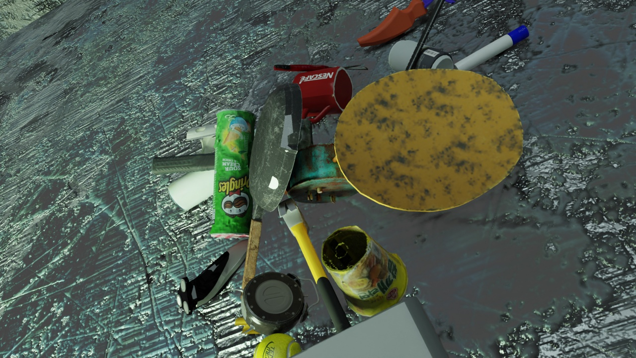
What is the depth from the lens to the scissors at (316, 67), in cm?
95.9
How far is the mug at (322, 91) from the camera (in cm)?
89.9
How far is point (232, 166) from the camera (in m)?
0.761
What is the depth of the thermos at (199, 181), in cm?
91.3
